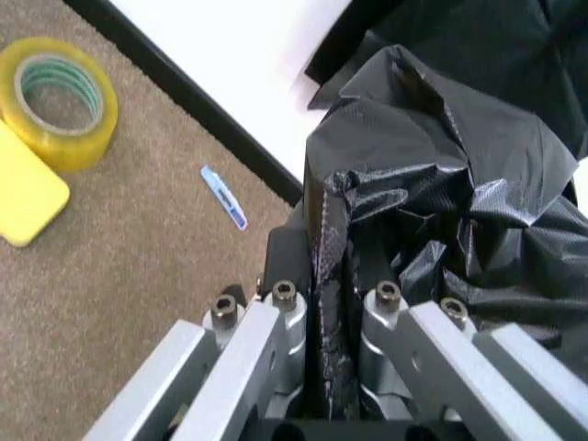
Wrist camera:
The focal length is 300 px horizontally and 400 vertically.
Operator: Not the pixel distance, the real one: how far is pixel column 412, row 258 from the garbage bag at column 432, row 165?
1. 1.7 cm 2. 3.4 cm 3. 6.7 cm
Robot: 2
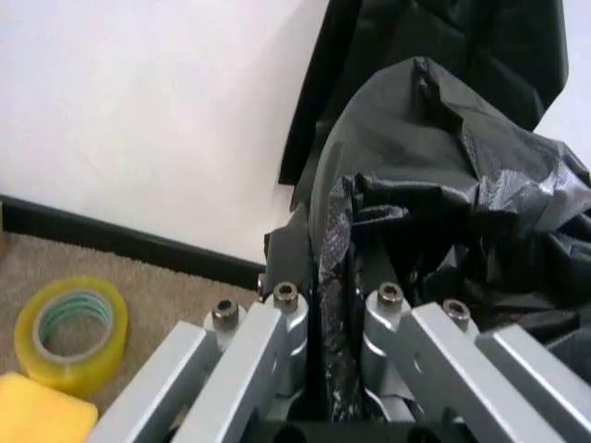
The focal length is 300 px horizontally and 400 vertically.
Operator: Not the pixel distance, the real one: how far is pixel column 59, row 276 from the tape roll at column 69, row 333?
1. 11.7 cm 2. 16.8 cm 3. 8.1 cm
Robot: 3
